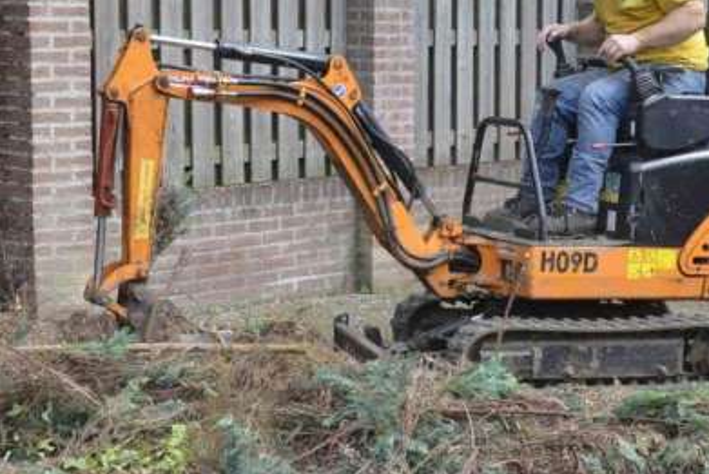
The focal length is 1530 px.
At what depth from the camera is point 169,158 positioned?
29.4 ft

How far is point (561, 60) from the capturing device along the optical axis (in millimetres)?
7782

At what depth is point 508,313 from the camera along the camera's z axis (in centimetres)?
736

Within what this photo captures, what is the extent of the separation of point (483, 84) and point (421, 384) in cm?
528

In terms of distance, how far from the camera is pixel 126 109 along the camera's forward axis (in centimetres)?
643

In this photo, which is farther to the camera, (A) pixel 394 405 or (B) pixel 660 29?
(B) pixel 660 29

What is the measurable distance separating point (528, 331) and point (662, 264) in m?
0.78

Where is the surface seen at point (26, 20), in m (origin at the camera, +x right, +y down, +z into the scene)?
(-1.75, -1.15, 8.18)

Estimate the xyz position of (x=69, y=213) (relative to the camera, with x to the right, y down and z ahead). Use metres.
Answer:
(-1.56, -0.13, 8.40)

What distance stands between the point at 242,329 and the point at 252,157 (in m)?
2.40

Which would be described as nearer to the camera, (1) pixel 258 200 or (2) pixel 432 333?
(2) pixel 432 333

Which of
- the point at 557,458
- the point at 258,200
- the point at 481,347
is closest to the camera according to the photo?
the point at 557,458

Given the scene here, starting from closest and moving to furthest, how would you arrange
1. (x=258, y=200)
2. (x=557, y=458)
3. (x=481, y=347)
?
1. (x=557, y=458)
2. (x=481, y=347)
3. (x=258, y=200)

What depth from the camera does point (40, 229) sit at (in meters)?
8.30

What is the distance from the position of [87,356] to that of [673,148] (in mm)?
3012

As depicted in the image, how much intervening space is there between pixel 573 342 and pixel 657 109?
3.81ft

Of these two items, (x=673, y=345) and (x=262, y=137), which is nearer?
(x=673, y=345)

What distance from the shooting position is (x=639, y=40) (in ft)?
23.7

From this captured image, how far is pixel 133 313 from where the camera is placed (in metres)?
6.47

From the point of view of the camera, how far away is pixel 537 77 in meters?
11.0

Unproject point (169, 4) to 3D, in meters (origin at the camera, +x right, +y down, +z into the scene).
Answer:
(-1.08, -1.35, 8.88)

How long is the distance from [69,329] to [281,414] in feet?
4.60

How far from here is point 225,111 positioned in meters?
9.22
